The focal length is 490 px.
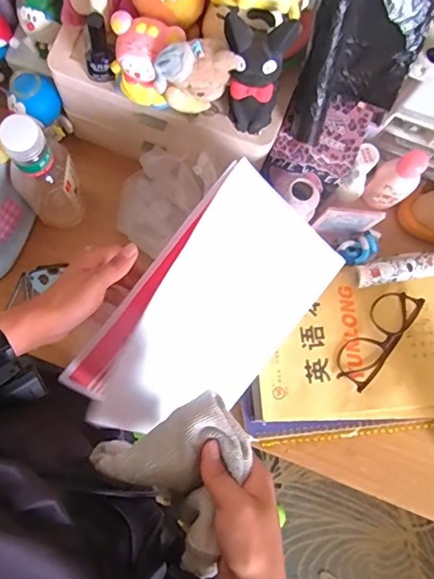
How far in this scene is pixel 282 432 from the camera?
622 mm

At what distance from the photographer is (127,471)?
39.2 centimetres

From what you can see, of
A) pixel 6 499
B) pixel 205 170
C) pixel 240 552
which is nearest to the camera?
pixel 6 499

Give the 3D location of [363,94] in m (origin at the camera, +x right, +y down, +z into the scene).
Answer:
(0.145, -0.200, 0.534)

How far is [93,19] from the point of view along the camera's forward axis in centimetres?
44.9

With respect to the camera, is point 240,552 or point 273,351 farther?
point 273,351

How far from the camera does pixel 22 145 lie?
44.6 cm

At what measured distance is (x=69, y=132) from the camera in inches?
24.50

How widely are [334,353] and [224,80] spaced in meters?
0.356

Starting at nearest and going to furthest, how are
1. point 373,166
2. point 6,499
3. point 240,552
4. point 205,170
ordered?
point 6,499 → point 240,552 → point 205,170 → point 373,166

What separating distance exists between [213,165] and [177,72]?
0.398 ft

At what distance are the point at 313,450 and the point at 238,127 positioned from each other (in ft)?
1.296

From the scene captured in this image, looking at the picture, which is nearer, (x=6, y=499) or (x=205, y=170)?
(x=6, y=499)

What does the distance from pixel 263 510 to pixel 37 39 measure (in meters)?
0.563

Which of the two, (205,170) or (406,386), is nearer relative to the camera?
(205,170)

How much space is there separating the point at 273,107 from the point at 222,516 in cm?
39.5

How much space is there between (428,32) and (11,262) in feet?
1.709

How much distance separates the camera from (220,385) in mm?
576

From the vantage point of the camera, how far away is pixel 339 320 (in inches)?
25.52

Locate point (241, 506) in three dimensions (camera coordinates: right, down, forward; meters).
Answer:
(0.015, 0.154, 0.350)

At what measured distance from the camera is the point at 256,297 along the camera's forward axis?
1.835 feet

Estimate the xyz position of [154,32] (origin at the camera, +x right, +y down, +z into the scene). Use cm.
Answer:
(-5.9, -23.0, 44.3)

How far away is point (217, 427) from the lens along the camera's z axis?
37.6 cm
